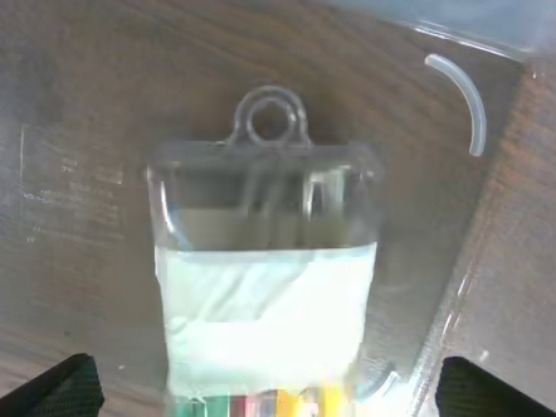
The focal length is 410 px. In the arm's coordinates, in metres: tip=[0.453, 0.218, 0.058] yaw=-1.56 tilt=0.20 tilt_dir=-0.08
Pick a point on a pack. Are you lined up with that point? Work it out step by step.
Pack: pixel (268, 290)
Going straight down, the gripper lands at: (262, 319)
Offset right in the picture ≈ 0.001 m
Offset up in the picture ≈ 0.010 m
Picture right, in the arm's axes = (cos(yaw), sin(yaw)) = (cos(-1.56), sin(-1.56)) = (0.011, -1.000)
Picture up, in the arm's axes = (-sin(yaw), cos(yaw)) = (1.000, 0.011)
Move = offset right · picture right + offset up · picture up = 0.001 · (0.011, -1.000) + 0.010 · (1.000, 0.011) = (0.010, -0.001) m
New position = tip + move = (0.453, 0.218) + (0.010, -0.001) = (0.463, 0.217) m
Distance to move = √(0.010² + (-0.001)²) = 0.010 m
Lined up (within 0.02 m)? 0.010 < 0.02, so yes
